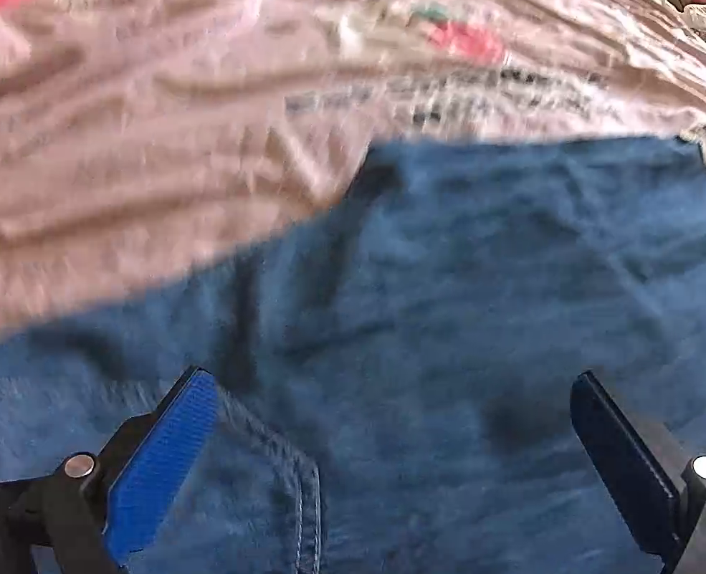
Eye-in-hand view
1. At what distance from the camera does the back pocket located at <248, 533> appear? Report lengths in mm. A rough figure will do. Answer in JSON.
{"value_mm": 117}
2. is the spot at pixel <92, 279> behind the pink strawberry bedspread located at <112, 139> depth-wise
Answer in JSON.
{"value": false}
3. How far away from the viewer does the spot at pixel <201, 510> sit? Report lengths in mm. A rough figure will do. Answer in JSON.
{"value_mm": 118}
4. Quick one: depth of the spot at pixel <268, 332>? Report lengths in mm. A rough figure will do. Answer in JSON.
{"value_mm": 155}
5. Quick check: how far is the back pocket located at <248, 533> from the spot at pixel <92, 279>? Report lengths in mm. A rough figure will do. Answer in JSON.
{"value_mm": 132}
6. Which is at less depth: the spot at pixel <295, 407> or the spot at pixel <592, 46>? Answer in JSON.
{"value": "spot at pixel <295, 407>"}
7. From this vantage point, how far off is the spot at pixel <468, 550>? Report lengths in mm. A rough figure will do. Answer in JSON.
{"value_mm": 115}
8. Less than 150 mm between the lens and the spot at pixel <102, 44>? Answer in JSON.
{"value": false}
